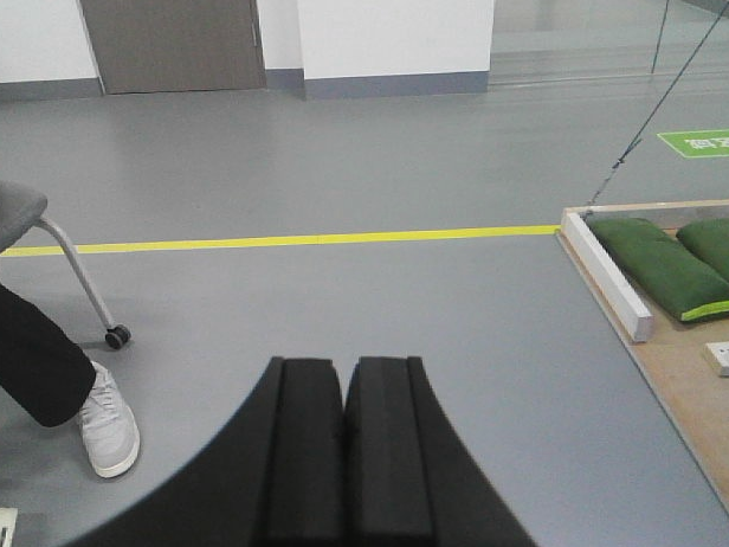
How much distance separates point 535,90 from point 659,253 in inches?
66.46

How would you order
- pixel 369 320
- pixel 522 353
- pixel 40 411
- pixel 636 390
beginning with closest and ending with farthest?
pixel 40 411
pixel 636 390
pixel 522 353
pixel 369 320

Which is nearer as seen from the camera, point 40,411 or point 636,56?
point 40,411

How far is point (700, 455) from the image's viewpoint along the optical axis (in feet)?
3.79

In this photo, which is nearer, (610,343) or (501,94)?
(610,343)

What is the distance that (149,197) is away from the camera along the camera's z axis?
7.176 feet

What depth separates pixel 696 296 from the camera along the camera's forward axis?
143.3 cm

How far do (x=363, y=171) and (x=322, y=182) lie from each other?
7.36 inches

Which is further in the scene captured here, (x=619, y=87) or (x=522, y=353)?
(x=619, y=87)

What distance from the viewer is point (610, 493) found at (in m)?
1.11

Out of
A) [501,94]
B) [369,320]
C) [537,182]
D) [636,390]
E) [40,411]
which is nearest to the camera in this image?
[40,411]

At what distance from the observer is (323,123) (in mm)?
2755

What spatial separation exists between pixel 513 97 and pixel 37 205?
2.35 metres

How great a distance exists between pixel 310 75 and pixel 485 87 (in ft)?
2.98

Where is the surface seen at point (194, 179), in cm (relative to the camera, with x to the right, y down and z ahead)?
(-67.5, -37.4, 229.3)

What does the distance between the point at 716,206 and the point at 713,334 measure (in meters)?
0.55

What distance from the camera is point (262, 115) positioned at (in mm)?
2870

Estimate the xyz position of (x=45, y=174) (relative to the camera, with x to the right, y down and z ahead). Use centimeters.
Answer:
(-132.0, -41.0, 238.5)

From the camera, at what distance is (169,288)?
1687mm

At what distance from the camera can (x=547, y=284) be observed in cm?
163.9

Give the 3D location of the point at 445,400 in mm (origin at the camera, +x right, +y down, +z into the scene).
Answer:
(175, 275, 1285)

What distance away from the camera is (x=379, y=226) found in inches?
76.24

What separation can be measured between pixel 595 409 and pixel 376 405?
50.71 inches
